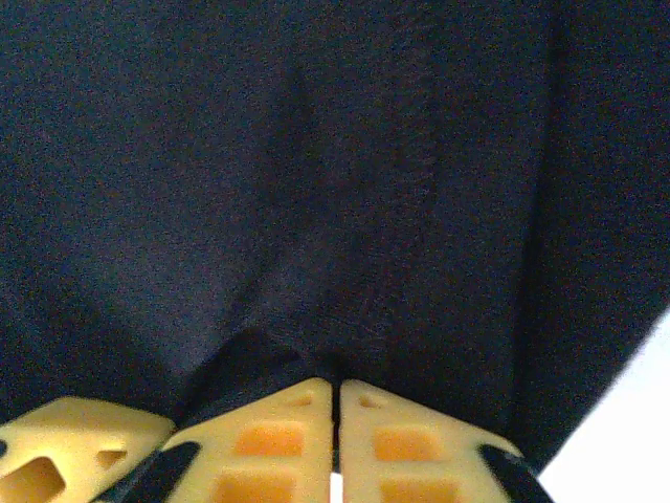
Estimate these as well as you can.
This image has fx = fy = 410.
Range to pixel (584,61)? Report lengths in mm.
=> 70
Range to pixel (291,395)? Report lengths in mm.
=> 81
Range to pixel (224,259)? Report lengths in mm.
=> 95
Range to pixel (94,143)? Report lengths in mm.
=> 94
